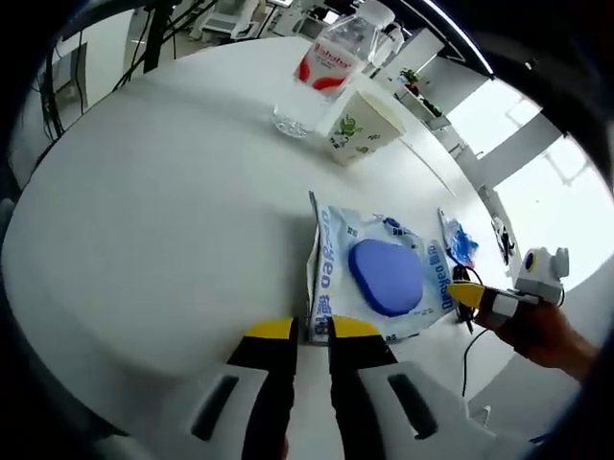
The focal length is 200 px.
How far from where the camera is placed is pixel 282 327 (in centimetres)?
9.5

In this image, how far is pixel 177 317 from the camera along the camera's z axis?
0.298 feet

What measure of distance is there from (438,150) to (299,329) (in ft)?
3.10

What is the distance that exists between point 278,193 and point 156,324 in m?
0.14

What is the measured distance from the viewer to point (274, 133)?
0.659 ft

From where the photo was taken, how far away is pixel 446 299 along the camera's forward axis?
0.638ft

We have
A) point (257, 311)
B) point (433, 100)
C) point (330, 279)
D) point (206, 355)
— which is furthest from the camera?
point (433, 100)

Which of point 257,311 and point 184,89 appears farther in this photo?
point 184,89

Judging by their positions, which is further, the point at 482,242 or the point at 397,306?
the point at 482,242

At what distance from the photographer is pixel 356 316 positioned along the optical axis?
0.482ft

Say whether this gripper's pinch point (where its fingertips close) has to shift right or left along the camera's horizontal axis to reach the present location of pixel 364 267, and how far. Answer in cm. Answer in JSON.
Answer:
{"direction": "right", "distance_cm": 4.6}

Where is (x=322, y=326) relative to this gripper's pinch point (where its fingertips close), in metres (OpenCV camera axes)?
(0.009, 0.016, 0.003)

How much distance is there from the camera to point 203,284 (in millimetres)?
108

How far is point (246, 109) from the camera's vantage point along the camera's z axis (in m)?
0.20

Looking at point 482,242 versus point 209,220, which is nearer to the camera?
point 209,220

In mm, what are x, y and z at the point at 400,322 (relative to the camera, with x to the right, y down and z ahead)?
(84, 90, 166)

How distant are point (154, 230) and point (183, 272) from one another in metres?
0.04

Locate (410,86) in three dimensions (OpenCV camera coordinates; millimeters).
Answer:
(1689, -2471, 2572)

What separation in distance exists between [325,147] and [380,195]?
0.09 metres

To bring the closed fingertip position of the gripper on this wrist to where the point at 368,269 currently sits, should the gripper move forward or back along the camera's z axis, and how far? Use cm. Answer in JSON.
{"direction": "forward", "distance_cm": 4.2}

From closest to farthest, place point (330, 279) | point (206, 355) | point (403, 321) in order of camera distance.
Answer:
1. point (206, 355)
2. point (330, 279)
3. point (403, 321)

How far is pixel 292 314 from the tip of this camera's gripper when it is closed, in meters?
0.01

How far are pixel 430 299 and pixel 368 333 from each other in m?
0.16

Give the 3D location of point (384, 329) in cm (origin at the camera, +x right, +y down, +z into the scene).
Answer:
(6.3, 8.8, 15.5)

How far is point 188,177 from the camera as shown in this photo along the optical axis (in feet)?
0.43

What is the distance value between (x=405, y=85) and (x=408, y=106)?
20.82 inches

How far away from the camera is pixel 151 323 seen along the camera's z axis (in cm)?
8.0
